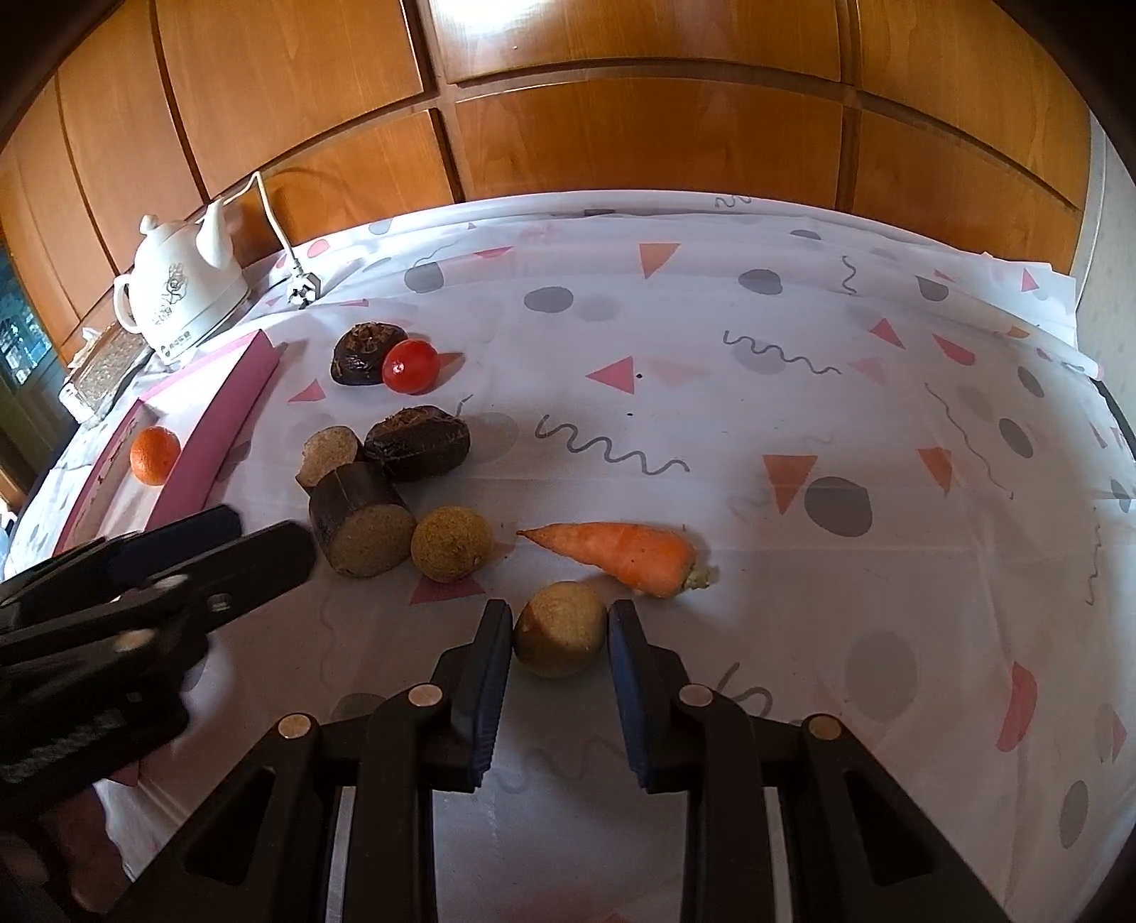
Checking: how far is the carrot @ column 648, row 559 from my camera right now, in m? 0.123 m
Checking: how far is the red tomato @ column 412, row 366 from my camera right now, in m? 0.203 m
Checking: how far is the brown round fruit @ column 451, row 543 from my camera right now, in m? 0.133 m
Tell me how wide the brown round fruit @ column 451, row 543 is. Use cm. 2.7 cm
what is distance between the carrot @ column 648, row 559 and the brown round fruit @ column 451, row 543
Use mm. 60 mm
